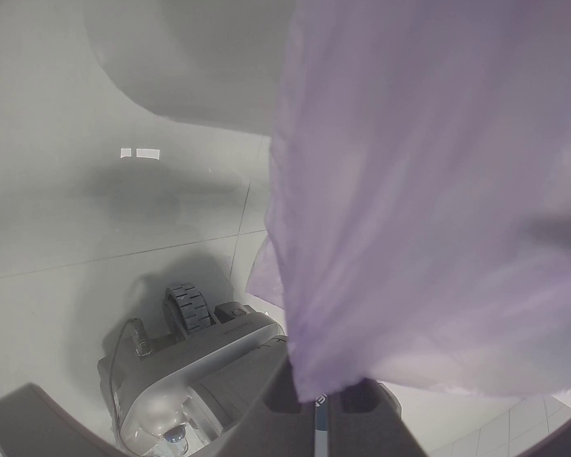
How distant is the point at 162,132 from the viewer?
29.4 cm

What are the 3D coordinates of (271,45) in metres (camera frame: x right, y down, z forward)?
(-0.039, -0.345, 0.323)

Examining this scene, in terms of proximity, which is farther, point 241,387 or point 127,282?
point 127,282

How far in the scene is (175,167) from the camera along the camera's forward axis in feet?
1.11

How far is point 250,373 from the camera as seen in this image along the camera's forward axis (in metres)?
0.28

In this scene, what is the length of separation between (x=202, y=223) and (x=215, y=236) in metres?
0.05

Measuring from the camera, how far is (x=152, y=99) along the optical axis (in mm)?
255

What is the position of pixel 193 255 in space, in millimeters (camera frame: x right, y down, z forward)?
(-208, 61, 462)

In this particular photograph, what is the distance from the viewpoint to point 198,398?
22.4cm

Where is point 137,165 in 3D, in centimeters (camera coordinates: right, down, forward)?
(-23.4, -9.5, 29.2)

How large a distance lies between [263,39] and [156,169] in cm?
29.8

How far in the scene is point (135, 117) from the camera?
25.3cm

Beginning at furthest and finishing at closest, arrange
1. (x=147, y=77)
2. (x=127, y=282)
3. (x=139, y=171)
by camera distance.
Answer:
(x=127, y=282) → (x=139, y=171) → (x=147, y=77)

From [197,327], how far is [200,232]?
0.644ft

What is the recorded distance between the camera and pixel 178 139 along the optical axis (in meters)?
0.32

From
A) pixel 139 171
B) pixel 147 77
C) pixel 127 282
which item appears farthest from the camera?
pixel 127 282

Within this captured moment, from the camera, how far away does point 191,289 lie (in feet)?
1.47

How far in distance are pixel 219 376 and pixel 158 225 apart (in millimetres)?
277

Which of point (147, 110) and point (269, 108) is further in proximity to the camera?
point (269, 108)

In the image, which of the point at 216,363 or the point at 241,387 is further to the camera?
the point at 216,363

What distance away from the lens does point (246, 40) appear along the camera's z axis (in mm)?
289

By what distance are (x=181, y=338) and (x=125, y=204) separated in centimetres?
27.3

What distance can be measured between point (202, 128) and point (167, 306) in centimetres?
36.5
